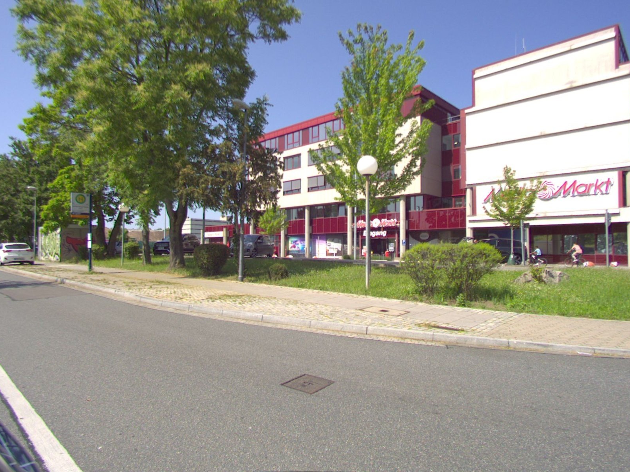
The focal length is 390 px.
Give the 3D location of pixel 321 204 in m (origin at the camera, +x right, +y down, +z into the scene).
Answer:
(0.87, -4.01, 51.81)

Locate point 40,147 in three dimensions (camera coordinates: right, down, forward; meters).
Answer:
(-21.34, -6.68, 30.07)

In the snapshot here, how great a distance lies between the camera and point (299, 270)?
14903 mm

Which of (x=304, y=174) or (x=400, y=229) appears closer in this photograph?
(x=400, y=229)

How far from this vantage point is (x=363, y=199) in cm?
1202

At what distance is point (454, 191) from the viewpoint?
147ft

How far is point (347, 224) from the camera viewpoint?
49.3m

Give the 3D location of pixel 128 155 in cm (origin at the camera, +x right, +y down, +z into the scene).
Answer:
(-835, -351, 1742)

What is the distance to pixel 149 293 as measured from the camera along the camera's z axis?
33.3 ft

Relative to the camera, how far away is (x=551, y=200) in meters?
34.1

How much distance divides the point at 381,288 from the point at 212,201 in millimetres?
6741

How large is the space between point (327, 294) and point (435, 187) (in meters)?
37.6

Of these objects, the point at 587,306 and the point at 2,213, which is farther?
the point at 2,213

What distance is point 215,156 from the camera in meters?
13.7

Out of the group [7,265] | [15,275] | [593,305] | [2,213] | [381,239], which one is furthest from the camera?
[381,239]

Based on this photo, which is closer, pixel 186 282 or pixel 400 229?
pixel 186 282

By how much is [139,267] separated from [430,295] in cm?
1711

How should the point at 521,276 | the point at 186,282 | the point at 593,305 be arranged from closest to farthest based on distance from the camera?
the point at 593,305 < the point at 521,276 < the point at 186,282

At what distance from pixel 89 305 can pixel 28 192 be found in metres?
36.2

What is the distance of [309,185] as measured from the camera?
53.4m

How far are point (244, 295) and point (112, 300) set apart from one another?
134 inches

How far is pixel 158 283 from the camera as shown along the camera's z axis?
1335cm

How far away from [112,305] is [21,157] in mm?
40043
